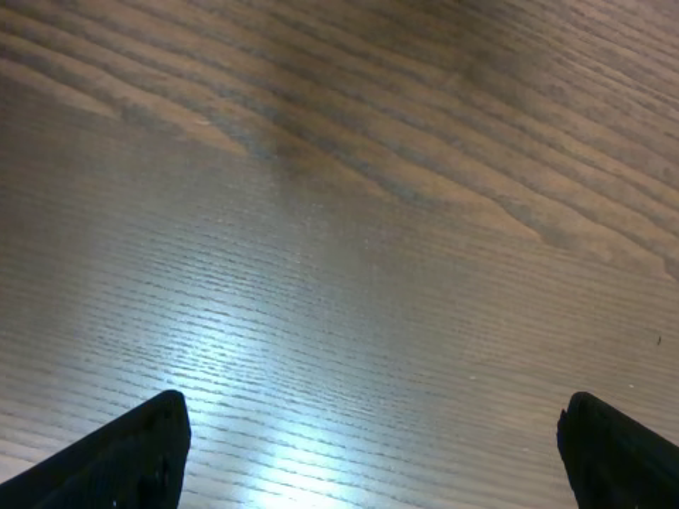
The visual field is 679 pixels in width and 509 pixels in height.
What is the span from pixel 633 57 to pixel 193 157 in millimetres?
237

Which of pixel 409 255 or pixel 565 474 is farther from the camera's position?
pixel 565 474

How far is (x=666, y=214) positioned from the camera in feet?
0.824

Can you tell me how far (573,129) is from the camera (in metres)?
0.240

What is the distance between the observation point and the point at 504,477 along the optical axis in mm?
267

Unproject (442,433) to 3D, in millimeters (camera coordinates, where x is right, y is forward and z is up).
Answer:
(59, 259, -103)

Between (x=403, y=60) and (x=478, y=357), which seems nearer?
(x=403, y=60)

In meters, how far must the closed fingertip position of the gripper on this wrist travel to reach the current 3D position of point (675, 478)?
0.054

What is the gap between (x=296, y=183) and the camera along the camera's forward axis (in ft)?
0.761

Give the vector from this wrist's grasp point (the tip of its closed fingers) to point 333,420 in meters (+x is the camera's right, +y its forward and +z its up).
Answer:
(-0.009, 0.157, -0.057)

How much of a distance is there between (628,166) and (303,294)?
19.4cm

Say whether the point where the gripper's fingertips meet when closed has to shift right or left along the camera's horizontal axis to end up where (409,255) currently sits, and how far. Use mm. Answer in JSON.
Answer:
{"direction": "right", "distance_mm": 32}

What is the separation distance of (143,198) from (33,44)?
81 mm

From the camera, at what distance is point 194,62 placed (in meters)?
0.220

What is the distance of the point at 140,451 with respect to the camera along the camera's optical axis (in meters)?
0.083

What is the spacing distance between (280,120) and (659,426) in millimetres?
290

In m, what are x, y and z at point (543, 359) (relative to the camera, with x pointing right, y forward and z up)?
(0.118, 0.258, -0.061)

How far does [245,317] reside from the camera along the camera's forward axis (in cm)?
24.0

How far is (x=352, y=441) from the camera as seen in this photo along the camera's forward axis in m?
0.255

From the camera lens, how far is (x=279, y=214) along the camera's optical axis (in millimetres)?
234

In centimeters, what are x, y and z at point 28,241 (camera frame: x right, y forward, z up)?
(-14.7, 22.6, 0.6)

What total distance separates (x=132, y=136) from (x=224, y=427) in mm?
154

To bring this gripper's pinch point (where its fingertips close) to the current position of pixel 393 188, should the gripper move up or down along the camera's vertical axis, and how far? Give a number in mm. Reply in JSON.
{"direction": "up", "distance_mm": 68}

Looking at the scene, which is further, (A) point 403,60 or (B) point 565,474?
(B) point 565,474

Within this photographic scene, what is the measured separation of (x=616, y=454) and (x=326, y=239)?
0.179 m
